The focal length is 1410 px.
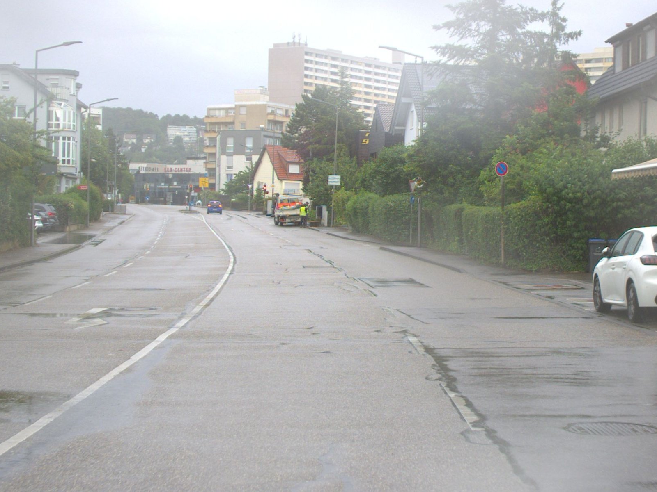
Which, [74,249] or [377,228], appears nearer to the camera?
[74,249]

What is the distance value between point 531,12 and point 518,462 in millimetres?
49619

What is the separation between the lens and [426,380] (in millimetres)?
13650

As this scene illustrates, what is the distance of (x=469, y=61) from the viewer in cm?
5736

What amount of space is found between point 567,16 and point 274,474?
5358cm

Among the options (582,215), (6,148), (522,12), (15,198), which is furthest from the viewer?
(522,12)

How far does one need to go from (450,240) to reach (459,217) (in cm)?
393

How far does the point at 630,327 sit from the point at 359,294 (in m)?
8.48

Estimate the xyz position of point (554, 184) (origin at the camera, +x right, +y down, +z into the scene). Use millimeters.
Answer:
(6212, -1681, 38564)

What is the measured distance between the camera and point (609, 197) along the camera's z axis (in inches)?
1490

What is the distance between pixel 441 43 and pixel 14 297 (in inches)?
1346

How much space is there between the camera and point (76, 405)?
38.9ft

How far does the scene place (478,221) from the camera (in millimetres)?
47773

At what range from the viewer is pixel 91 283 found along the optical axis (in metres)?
31.5

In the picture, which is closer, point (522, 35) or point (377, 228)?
point (522, 35)

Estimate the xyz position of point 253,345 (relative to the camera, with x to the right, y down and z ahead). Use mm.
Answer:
(-924, 1210, 17305)

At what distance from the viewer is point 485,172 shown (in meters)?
55.6

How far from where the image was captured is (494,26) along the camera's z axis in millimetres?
57695

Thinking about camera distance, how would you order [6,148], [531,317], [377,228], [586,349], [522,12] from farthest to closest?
[377,228]
[522,12]
[6,148]
[531,317]
[586,349]

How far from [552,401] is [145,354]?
18.2 feet

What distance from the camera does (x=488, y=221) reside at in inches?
1821

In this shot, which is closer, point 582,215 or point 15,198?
point 582,215

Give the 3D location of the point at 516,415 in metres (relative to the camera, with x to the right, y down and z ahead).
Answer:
(1.49, 1.34, 11.13)
